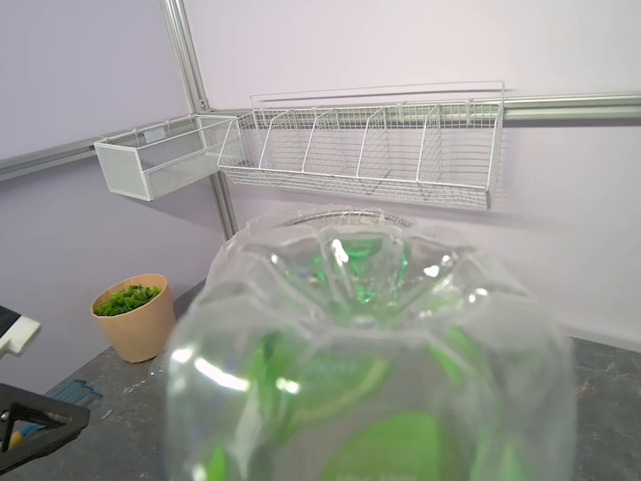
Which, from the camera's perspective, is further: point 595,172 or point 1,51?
point 1,51

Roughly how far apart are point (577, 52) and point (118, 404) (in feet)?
3.063

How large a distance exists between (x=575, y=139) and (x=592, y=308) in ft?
1.002

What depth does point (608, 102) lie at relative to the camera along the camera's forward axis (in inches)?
18.92

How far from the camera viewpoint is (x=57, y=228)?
2.518 feet

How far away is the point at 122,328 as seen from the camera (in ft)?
2.385

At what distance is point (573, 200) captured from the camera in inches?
23.27

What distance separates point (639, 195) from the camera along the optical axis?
532 mm

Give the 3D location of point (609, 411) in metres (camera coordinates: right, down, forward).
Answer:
(0.429, 0.236, 0.513)

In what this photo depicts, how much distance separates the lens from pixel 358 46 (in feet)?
2.209

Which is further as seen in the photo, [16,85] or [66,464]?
[16,85]

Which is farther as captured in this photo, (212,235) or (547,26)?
(212,235)

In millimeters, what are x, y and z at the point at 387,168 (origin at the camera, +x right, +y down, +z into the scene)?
(146, -145, 752)

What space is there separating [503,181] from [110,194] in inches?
32.48

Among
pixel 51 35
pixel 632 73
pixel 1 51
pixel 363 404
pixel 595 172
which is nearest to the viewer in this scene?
pixel 363 404

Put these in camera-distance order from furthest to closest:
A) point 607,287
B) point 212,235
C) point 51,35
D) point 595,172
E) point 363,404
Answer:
1. point 212,235
2. point 51,35
3. point 607,287
4. point 595,172
5. point 363,404

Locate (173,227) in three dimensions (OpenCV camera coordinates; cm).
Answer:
(-37.5, -3.7, 97.8)

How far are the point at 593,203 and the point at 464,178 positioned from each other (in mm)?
219

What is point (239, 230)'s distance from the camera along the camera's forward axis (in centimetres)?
112.6

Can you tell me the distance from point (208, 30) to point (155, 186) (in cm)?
38.7

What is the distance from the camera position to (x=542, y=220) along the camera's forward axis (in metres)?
0.635

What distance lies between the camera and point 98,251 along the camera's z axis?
2.747 feet

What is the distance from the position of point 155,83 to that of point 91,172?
247 millimetres
